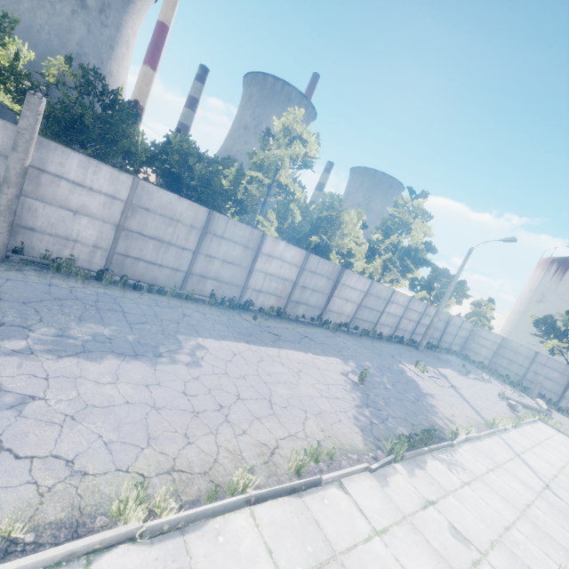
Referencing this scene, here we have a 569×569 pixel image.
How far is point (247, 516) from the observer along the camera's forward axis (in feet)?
13.1

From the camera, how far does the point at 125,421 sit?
15.4 ft

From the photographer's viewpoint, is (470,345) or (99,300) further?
(470,345)

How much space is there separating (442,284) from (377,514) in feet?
100

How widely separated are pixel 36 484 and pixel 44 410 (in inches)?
50.1

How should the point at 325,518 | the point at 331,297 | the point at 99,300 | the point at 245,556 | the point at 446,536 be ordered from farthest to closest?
the point at 331,297 → the point at 99,300 → the point at 446,536 → the point at 325,518 → the point at 245,556

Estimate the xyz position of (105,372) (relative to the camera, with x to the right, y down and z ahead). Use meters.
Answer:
(-3.52, 1.74, 5.59)

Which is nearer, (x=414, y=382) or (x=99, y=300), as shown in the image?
(x=99, y=300)

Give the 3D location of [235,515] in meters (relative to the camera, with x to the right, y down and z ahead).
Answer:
(-0.69, 3.21, 3.96)

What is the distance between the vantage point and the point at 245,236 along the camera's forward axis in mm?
13195

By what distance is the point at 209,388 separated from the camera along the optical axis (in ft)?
21.3

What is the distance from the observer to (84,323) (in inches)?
274

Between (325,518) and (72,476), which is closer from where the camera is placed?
(72,476)

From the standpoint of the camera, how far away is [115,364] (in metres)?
5.94

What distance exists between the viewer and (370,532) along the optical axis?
4.59 meters

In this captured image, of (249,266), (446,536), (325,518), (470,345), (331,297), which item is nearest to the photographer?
(325,518)

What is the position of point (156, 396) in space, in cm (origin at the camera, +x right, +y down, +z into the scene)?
(-251, 218, 556)

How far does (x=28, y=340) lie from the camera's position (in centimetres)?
559

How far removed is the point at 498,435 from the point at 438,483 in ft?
23.6

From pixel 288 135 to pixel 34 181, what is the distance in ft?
36.9

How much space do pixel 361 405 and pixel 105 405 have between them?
7038 millimetres

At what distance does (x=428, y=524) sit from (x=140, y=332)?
763 centimetres

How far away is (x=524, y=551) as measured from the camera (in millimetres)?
5660
